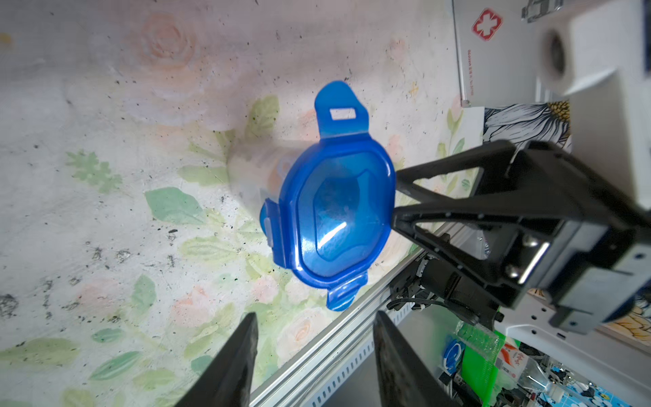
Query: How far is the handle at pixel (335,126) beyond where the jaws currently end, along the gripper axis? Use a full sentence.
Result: The forward distance from the fingertips along the tool axis to the handle at pixel (335,126) is 6.2 centimetres.
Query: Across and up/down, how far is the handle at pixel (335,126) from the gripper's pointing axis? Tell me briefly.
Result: Go 0.9 centimetres to the right and 6.5 centimetres up.
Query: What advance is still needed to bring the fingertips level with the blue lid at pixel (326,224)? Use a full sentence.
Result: Along the gripper's pointing direction, the blue lid at pixel (326,224) lies ahead of the fingertips by 4.6 centimetres.
